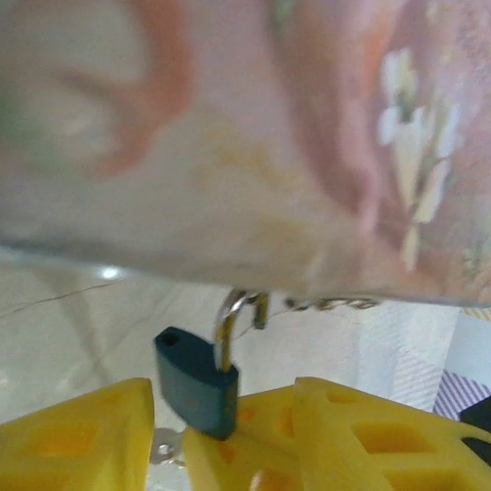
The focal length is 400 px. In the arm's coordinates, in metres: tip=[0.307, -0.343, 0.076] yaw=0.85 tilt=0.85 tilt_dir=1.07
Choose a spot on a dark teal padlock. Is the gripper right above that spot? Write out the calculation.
Dark teal padlock: pixel (194, 381)
Where the gripper would land: (204, 387)
Offset right in the image ≈ -0.002 m
Offset up in the image ≈ 0.002 m
Image right, in the arm's axes = (cos(yaw), sin(yaw)) = (cos(0.85), sin(0.85)) = (0.660, 0.751)
Image up, in the arm's axes = (-sin(yaw), cos(yaw)) = (-0.751, 0.660)
Move = offset right × image right + offset up × image up = -0.002 × (0.660, 0.751) + 0.002 × (-0.751, 0.660) = (-0.003, 0.000) m
Target = tip + move = (0.307, -0.343) + (-0.003, 0.000) = (0.304, -0.343) m
Length of the move = √((-0.003)² + 0.000²) = 0.003 m
Lined up (within 0.02 m)? 0.003 < 0.02, so yes
